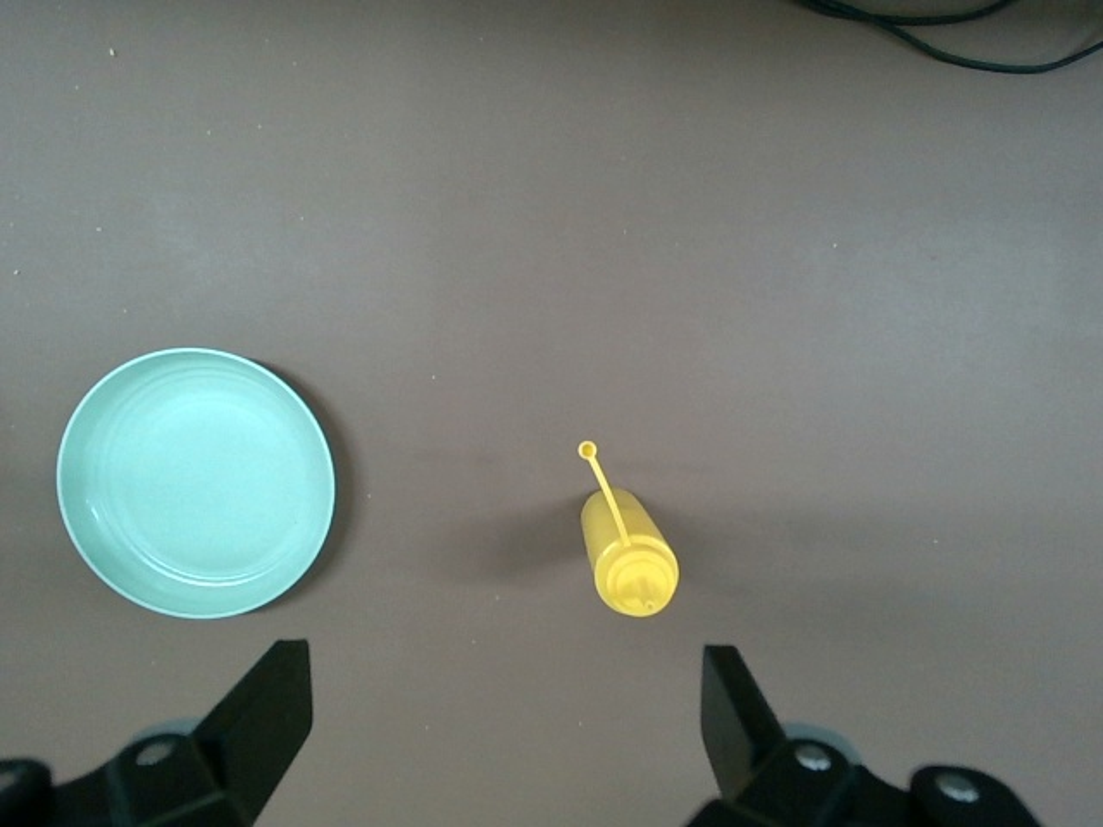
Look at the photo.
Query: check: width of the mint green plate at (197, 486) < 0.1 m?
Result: nope
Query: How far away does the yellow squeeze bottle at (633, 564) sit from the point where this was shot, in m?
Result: 0.364 m
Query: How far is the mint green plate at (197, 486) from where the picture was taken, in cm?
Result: 49.8 cm
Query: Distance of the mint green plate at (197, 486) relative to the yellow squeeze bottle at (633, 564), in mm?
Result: 341 mm
